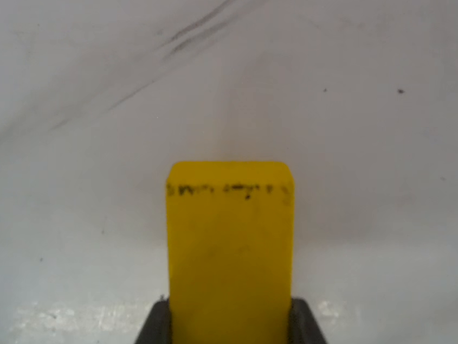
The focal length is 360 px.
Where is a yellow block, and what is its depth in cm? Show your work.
Pixel: (229, 202)
Opposite edges: (171, 309), (288, 309)
Size in pixels = 288 - 171 = 117 px
True size ≈ 2.7 cm
Depth = focal length * true size / size in pixels = 360 * 2.7 / 117 = 8.3 cm
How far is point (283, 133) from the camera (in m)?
0.112
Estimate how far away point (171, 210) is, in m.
0.079
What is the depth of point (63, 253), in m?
0.117
